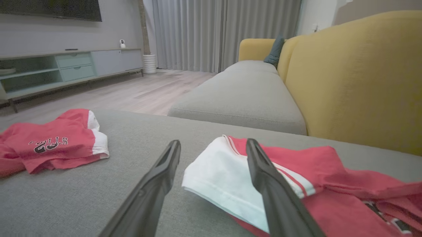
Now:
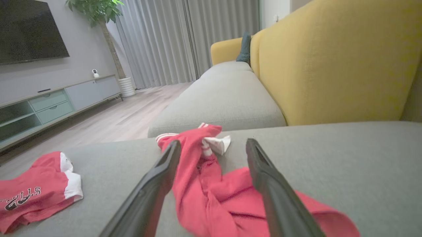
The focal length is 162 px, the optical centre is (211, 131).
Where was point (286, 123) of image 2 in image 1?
[307, 134]
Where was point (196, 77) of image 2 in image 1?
[219, 69]
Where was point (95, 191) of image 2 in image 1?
[120, 154]
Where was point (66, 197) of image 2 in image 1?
[93, 152]
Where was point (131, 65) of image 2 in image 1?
[157, 43]
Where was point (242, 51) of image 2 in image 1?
[271, 53]
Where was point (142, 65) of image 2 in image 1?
[169, 46]
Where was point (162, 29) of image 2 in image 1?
[196, 13]
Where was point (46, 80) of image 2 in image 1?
[75, 40]
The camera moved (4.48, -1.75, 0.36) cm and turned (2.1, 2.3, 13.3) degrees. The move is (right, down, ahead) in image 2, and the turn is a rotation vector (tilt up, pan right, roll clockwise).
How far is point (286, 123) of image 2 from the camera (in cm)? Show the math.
Match in image 1: (307, 134)
Lens distortion: small
With the camera's turn undone = (307, 134) rotated by (-2.1, -2.3, -13.3) degrees = (297, 119)
Disparity in x = 297 - 286 = 11 px
Pixels from centre = 297 - 211 = 86 px
Depth = (focal length * move right - pixels from centre * move ahead) / disparity = (162 * 4.48 - 86 * 0.36) / 11 = (725.76 - 30.96) / 11 = 694.8 / 11 = 63.2 cm
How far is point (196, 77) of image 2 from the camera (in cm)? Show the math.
Match in image 1: (219, 69)
Lens distortion: small
With the camera's turn undone = (219, 69) rotated by (-2.1, -2.3, -13.3) degrees = (199, 76)
Disparity in x = 199 - 196 = 3 px, too small to triangulate
Estimated depth ~ 368.8 cm
